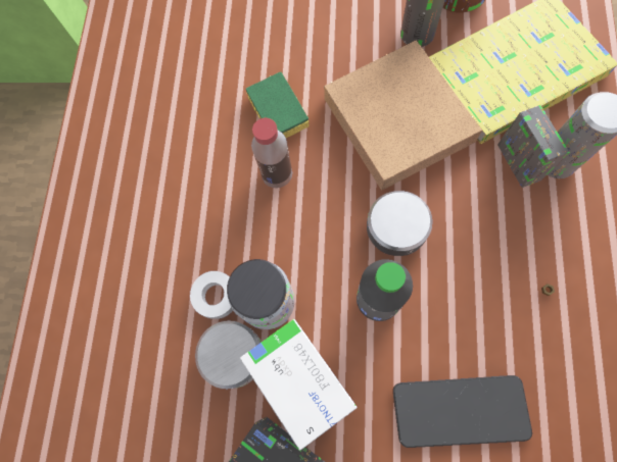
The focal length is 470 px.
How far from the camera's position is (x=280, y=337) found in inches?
18.37

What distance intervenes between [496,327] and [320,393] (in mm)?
291

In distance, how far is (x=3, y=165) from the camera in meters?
1.544

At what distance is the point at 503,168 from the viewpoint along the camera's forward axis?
68.9cm

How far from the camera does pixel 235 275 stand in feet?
1.823

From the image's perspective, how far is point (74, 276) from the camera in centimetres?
67.3

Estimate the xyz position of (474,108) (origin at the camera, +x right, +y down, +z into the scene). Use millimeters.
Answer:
(234, -173, 689)

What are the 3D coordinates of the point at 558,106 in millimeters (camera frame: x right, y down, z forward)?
(362, -181, 714)

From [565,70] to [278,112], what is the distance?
413 millimetres

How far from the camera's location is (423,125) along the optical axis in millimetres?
677

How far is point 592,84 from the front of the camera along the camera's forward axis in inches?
28.42

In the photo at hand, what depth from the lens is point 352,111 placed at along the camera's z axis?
690 millimetres

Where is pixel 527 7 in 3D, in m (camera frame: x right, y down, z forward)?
(0.326, -0.334, 0.736)

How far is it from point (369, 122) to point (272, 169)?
0.159m

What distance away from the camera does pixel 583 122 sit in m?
0.565
